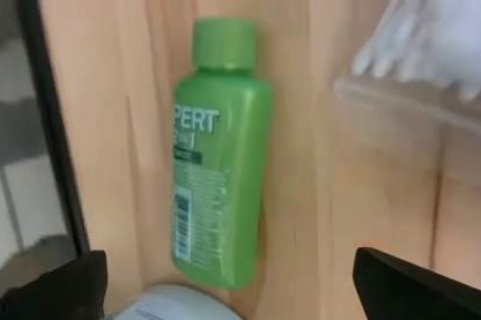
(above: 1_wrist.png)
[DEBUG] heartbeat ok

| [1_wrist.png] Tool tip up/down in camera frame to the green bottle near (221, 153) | up |
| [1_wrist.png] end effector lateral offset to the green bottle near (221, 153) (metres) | 0.005 left |
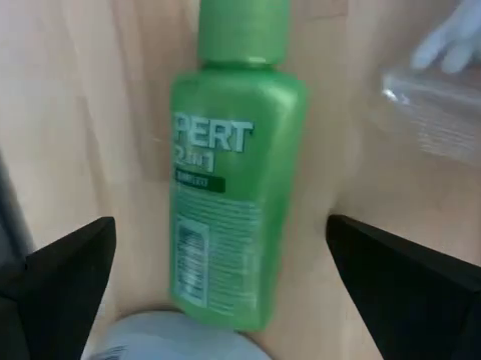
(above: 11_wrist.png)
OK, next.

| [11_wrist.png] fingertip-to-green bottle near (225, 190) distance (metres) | 0.030 |
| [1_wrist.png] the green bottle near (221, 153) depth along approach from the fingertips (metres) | 0.029 |
